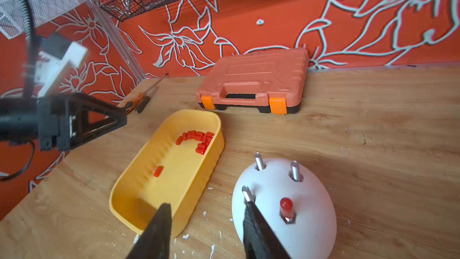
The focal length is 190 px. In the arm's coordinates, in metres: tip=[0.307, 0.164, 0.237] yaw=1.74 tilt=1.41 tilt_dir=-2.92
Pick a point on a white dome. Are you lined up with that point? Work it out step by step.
White dome: pixel (306, 231)
Where the gripper would land if lowered vertically: below the picture
Gap right in the picture ≈ 0.055 m
Gap up in the picture ≈ 0.031 m
Picture right, in the arm's axes = (cos(yaw), sin(yaw)) = (cos(1.74), sin(1.74)) = (-0.168, 0.986)
Picture up, in the arm's axes = (-sin(yaw), cos(yaw)) = (-0.986, -0.168)
Move = gap right × picture right + gap up × picture up = 0.055 × (-0.168, 0.986) + 0.031 × (-0.986, -0.168) = (-0.040, 0.049) m
Target = tip + move = (0.307, 0.164) + (-0.040, 0.049) = (0.267, 0.213) m
Distance to move = √((-0.040)² + 0.049²) = 0.063 m
Lined up (within 0.02 m)? 0.063 ≥ 0.02, so no
